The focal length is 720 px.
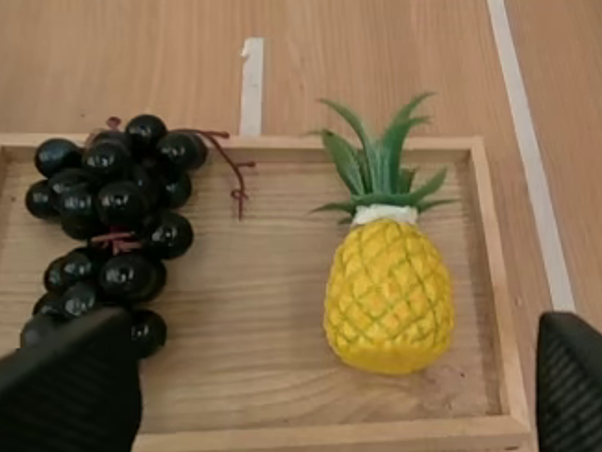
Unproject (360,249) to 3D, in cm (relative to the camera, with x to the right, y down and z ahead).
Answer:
(2.6, 1.0, 31.7)

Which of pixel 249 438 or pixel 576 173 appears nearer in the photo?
pixel 249 438

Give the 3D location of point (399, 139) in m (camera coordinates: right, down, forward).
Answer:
(0.047, -0.041, 0.338)

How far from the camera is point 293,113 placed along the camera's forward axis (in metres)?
0.428

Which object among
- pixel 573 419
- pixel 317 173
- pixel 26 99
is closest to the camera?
pixel 573 419

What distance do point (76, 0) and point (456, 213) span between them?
0.912 ft

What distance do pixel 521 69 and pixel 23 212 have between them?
0.297m

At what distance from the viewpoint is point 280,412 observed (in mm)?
340

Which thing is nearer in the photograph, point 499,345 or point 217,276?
point 499,345

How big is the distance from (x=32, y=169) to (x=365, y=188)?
0.177 metres

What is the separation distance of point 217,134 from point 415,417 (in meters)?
0.175

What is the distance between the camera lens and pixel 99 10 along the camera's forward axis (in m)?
0.467

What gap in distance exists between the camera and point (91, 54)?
45.1 centimetres

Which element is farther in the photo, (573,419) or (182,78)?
(182,78)

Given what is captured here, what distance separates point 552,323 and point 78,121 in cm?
36.6

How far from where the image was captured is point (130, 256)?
1.032 feet

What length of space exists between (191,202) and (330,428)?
0.139 metres

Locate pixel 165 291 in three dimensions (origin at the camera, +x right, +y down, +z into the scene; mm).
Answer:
(-63, 31, 367)

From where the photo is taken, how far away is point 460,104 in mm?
429

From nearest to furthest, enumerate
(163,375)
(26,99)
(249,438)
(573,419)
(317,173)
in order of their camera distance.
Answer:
(573,419) → (249,438) → (163,375) → (317,173) → (26,99)

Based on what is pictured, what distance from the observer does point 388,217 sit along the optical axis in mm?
328

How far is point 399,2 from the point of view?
0.469m

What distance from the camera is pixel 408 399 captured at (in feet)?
1.113
